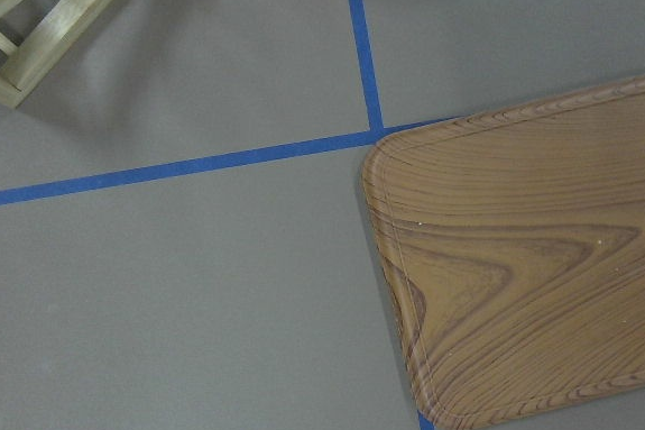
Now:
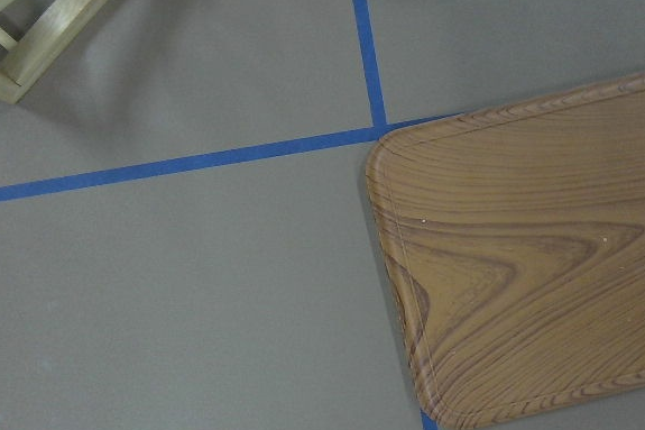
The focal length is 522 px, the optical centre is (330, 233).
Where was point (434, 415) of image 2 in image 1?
[431, 417]
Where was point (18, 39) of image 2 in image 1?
[18, 45]
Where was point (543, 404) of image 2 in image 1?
[539, 406]
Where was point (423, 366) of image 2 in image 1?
[420, 368]
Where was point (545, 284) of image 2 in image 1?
[541, 286]
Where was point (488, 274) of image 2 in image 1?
[484, 276]
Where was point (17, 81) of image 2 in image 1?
[17, 86]
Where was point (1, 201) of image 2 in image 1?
[1, 205]
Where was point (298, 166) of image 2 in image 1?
[296, 170]
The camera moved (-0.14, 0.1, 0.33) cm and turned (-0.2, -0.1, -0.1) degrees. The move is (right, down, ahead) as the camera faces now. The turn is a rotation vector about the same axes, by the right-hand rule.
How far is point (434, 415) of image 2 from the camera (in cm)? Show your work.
Match in image 1: (431, 417)
Lens distortion: small
Corrected for the turn = (431, 417) rotated by (0.2, 0.1, 0.1) degrees = (432, 415)
Parallax in x = 432 - 434 = -2 px, too small to triangulate
Depth ~ 36.3 cm
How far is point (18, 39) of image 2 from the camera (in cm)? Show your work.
Match in image 1: (18, 45)
Lens distortion: small
Corrected for the turn = (18, 45) rotated by (0.2, 0.1, 0.1) degrees = (19, 43)
Parallax in y = 43 - 39 = 4 px, too small to triangulate
Depth ~ 36.9 cm
